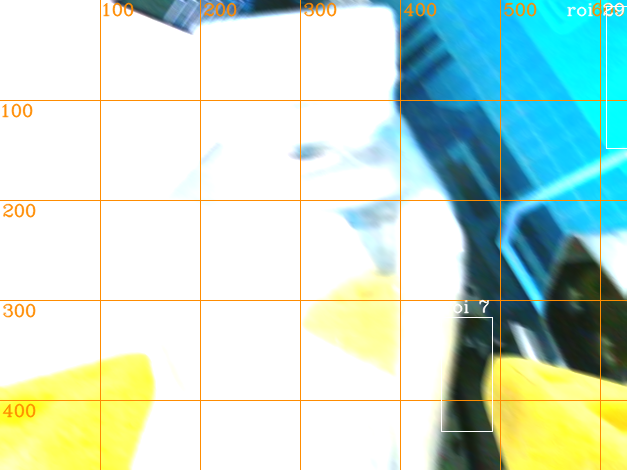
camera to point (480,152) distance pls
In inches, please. 26.1 inches.
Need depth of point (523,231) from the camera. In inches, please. 25.3 inches.
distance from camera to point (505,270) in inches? 26.2 inches.
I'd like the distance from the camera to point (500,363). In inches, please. 3.4 inches.
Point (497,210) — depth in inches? 26.0 inches.
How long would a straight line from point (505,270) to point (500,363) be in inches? 25.6 inches.
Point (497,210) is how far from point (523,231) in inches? 2.2 inches.
